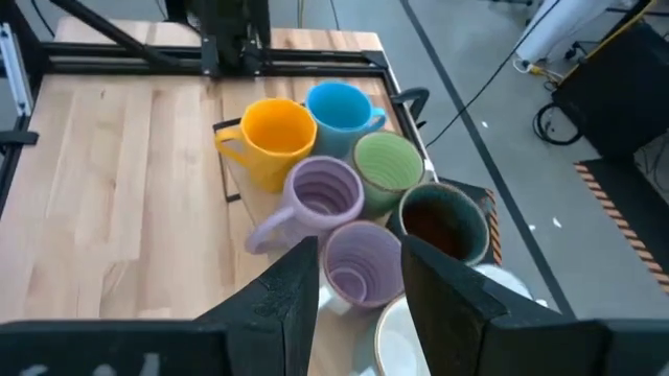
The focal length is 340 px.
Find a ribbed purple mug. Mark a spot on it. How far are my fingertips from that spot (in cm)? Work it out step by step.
Where the fingertips would meet: at (364, 246), depth ≈ 10.9 cm
Ribbed purple mug: at (324, 196), depth ≈ 40.2 cm
Forward = object depth - fingertip depth = 40.2 - 10.9 = 29.3 cm
Right of the fingertips ≈ -1.9 cm
Down from the fingertips ≈ -0.9 cm
Total distance = sqrt(forward^2 + right^2 + down^2) = sqrt(29.3^2 + (-1.9)^2 + (-0.9)^2) = 29.4 cm
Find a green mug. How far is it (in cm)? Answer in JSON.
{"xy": [387, 160], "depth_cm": 41.0}
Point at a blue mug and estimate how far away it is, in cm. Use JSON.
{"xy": [340, 108], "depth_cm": 47.9}
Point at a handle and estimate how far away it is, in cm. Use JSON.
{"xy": [284, 214], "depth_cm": 34.2}
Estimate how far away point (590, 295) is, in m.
1.592
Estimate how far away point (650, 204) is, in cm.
198.7
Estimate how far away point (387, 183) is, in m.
0.388
